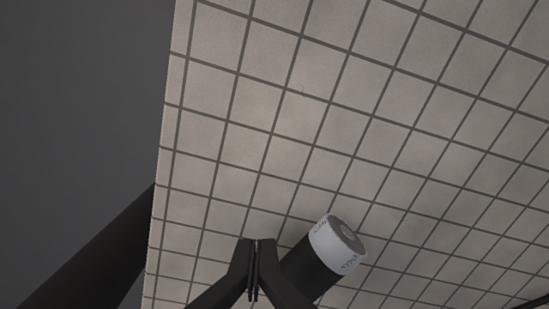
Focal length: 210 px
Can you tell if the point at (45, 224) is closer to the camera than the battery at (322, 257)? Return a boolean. False
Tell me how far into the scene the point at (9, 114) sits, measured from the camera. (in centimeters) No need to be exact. 91 centimeters.
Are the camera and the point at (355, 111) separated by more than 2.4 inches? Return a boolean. True
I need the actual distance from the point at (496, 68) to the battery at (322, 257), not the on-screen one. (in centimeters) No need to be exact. 14 centimeters.
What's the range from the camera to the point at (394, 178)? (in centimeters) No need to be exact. 14 centimeters.
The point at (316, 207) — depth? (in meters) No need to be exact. 0.14 meters.
